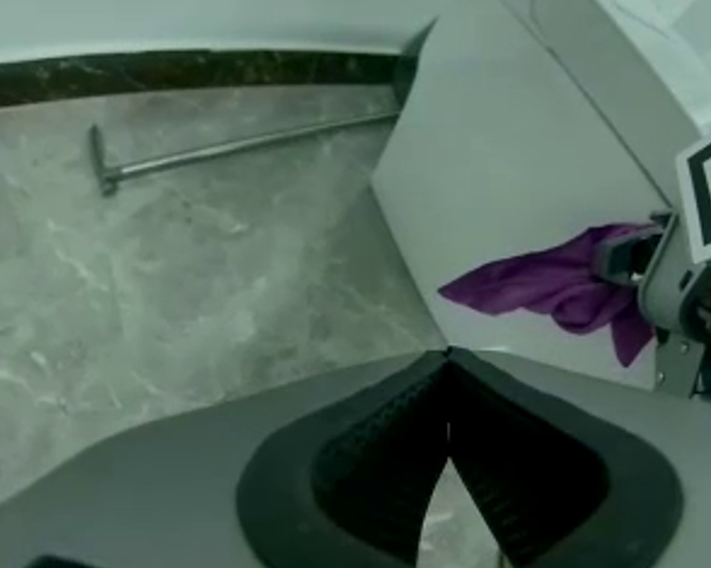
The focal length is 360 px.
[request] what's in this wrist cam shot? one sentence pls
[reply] A purple cloth held in a gripper on the right in front of a pale panel, with a metal T-shaped bar over a grey marbled floor on the left and dark gripper parts along the bottom.
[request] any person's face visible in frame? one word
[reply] No
[request] For this image, determine the depth of the marble floor at <136, 279>. (Unit: inches) Tell me briefly.
[reply] It's 19.8 inches away.
